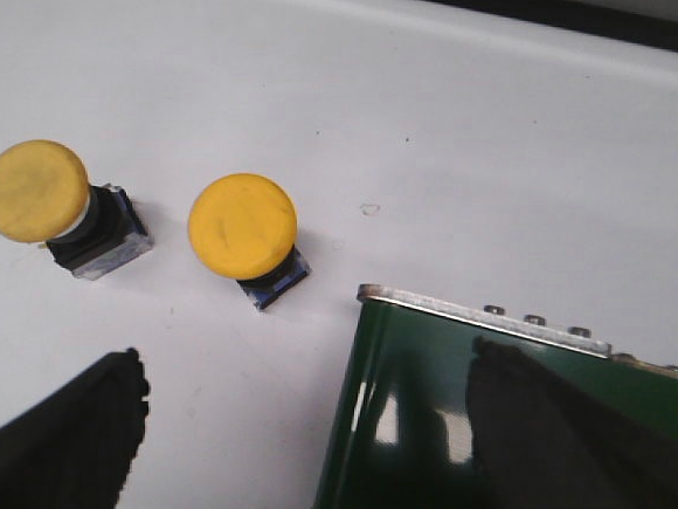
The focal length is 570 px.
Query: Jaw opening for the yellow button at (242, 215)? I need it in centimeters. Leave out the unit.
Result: 3.7
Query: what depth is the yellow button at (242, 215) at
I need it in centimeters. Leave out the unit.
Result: 19.3
